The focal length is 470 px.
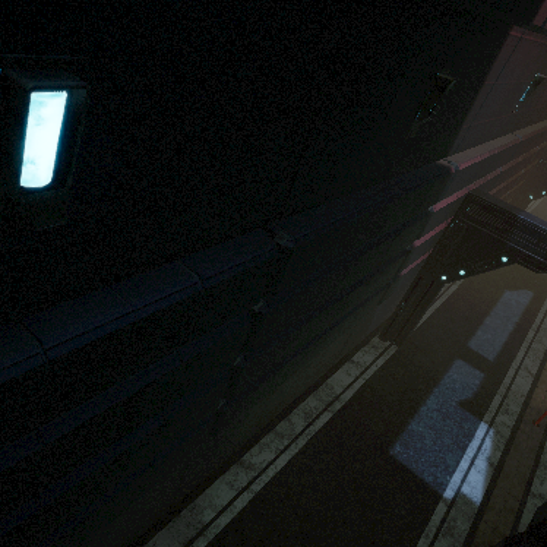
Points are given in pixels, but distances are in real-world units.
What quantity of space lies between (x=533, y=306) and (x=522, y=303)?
1.41 ft

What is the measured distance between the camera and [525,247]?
11.8 m

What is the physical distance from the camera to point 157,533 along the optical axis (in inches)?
304

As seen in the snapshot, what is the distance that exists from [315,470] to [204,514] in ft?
8.88

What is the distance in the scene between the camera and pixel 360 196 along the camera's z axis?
673 cm

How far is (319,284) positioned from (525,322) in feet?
48.2

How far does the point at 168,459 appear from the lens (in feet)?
19.1

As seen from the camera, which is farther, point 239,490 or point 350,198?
point 239,490

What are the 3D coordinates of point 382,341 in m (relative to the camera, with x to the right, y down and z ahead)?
(3.19, 2.08, 14.60)

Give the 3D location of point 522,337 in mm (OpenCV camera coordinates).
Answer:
(8561, 2270, 17546)

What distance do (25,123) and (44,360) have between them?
1554 mm

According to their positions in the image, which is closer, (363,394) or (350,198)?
(350,198)

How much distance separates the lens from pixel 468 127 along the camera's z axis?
941cm

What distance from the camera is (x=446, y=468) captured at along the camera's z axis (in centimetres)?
1127

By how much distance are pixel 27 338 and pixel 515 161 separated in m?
16.9

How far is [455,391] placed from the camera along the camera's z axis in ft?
45.2

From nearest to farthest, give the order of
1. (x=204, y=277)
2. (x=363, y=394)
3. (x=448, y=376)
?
(x=204, y=277) → (x=363, y=394) → (x=448, y=376)

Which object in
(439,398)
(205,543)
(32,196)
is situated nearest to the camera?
(32,196)

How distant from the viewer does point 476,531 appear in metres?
10.1

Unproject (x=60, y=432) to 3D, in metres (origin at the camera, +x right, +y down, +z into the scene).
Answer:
(-1.68, 1.25, 3.45)

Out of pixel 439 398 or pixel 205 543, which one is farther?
pixel 439 398

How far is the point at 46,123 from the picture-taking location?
2046 millimetres

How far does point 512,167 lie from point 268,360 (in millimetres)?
13000
